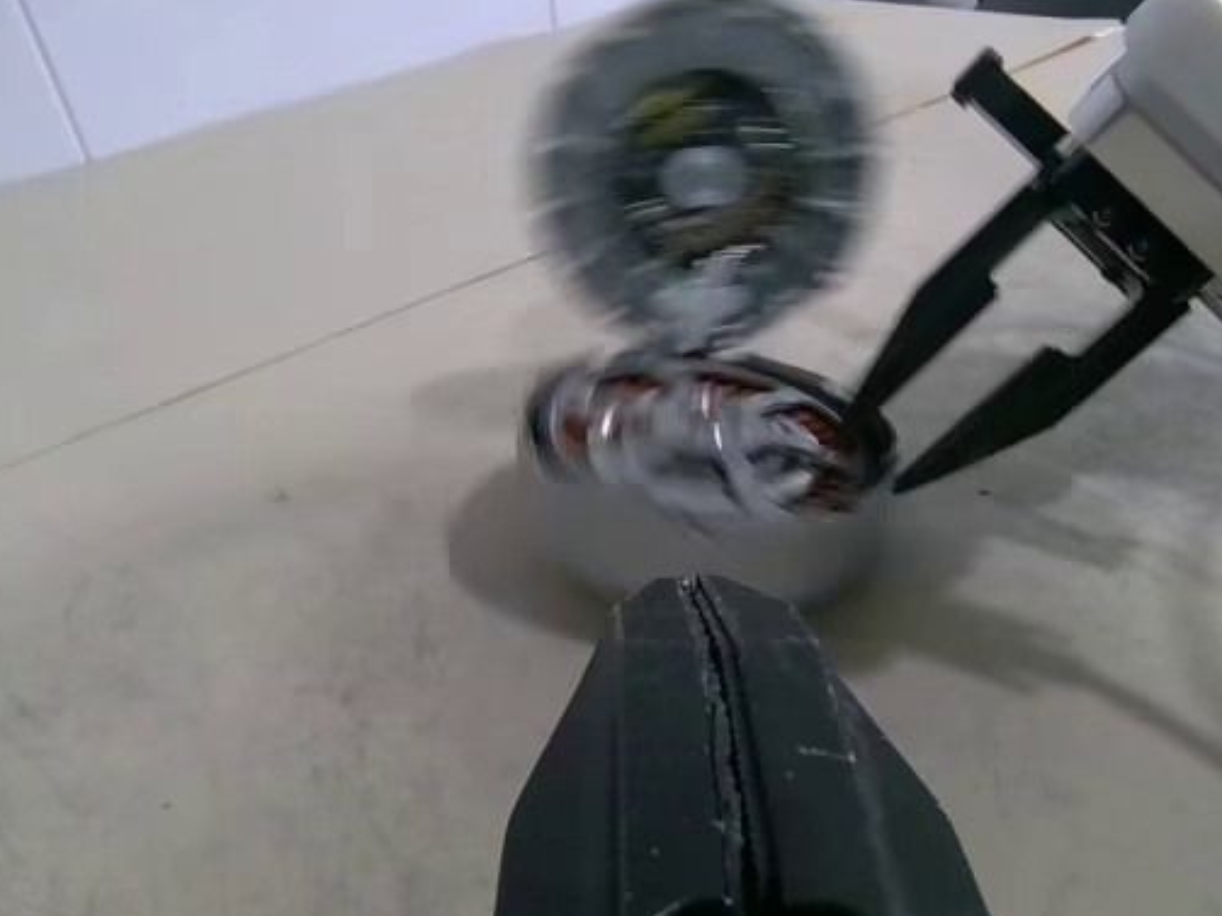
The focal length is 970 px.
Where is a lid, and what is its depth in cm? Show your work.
Location: (698, 144)
Endpoints: (561, 261), (843, 66)
Apparent span = √((843 - 561)² + (261 - 66)²) = 343 px
Physical span ≈ 7.6 cm
Distance from the camera = focal length × physical span / apparent span = 970 × 7.6 / 343 = 21.5 cm
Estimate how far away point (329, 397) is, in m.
0.34
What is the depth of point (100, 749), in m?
0.22
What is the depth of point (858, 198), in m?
0.23
